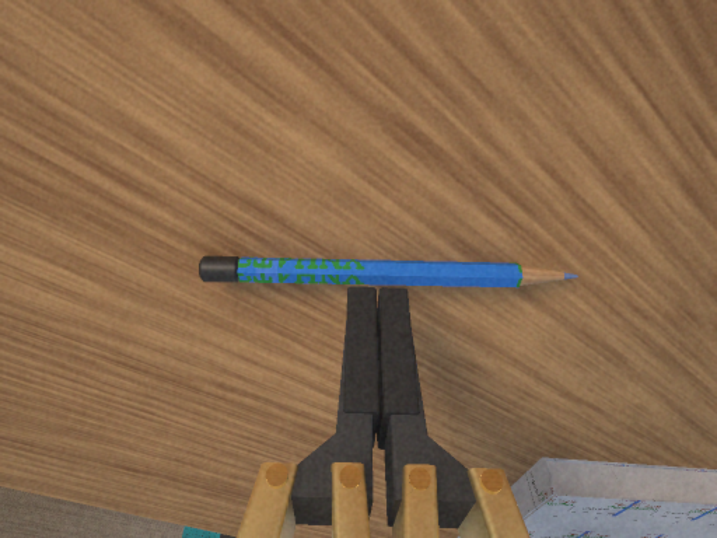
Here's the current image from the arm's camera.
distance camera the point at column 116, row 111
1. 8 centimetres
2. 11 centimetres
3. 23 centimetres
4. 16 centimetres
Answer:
2
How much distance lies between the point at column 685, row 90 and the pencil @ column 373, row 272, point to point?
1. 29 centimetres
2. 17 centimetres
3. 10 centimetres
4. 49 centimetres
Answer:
3
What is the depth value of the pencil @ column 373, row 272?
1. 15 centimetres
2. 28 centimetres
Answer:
1
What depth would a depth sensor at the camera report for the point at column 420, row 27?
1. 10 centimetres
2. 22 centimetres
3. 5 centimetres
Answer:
1
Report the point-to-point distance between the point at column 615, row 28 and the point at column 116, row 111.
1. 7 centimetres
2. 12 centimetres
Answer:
2
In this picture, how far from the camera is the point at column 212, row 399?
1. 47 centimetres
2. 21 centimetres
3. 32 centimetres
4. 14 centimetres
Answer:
2
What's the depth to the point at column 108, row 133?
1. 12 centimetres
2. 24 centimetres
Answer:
1
